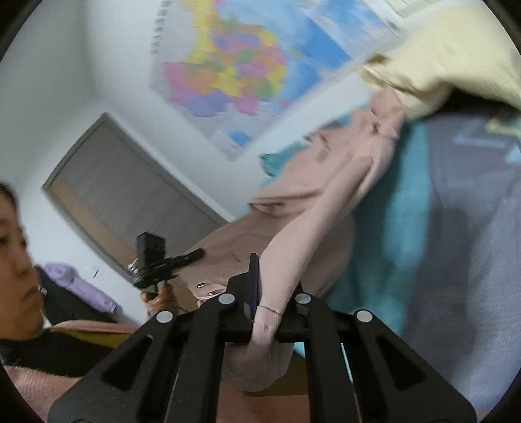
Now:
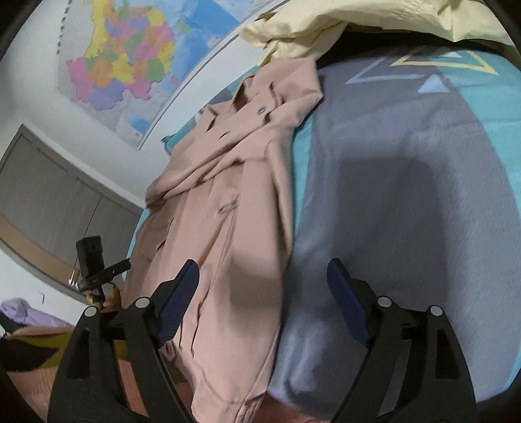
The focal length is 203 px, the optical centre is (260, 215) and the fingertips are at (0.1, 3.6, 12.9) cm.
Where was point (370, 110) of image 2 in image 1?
[473, 173]
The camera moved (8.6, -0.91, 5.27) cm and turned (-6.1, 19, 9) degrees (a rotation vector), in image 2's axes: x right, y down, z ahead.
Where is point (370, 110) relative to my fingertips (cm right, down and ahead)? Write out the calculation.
Same point in image 1: (473, 173)
Lens distortion: too large to triangulate
Depth by eye ≈ 13.9 cm
Right of the camera ≈ 9.5 cm
Down from the camera ≈ -9.1 cm
Offset = (right, down, depth) − fingertips = (9.5, -9.1, 13.9) − (0.1, 3.6, 12.9) = (9.4, -12.7, 1.0) cm
Would the fingertips close on that exact spot? no
